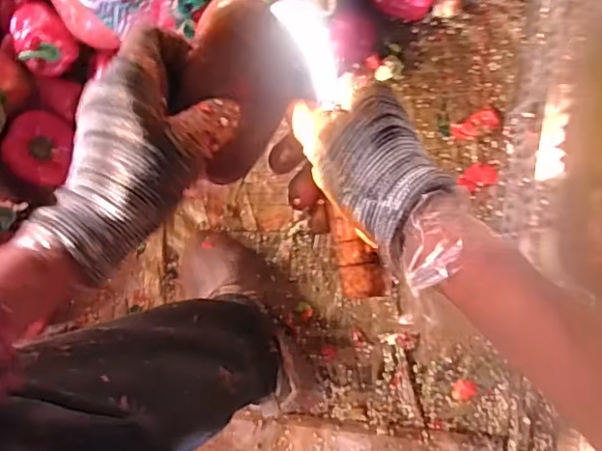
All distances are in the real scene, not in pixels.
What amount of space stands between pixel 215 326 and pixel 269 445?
9.10 inches

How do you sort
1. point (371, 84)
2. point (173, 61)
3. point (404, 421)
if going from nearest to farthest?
point (371, 84), point (173, 61), point (404, 421)

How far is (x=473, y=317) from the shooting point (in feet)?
0.923

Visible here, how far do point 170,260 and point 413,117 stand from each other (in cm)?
39.6

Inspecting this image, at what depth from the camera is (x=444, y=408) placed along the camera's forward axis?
29.75 inches

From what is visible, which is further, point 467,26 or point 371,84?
point 467,26

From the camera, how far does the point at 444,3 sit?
768 millimetres

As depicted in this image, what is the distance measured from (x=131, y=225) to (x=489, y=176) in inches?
23.55

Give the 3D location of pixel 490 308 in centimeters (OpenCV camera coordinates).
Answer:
(9.1, 4.0, 27.0)

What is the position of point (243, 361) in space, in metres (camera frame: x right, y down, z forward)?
(-0.061, 0.147, 0.622)

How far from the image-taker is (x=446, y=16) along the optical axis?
2.532 feet

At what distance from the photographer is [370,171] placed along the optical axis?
273mm

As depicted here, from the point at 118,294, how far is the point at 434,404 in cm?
46.4

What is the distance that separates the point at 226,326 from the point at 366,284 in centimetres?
36.6

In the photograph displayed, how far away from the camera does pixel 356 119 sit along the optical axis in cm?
28.3

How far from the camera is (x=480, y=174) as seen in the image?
780 millimetres

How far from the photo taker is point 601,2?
0.800 m

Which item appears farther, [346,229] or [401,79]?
[401,79]

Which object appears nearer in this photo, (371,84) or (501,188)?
(371,84)

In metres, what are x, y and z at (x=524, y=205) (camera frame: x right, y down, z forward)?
(0.251, -0.023, 0.625)

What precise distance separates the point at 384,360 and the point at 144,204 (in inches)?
21.41

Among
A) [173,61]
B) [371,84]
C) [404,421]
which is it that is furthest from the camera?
[404,421]

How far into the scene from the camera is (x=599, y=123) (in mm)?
859
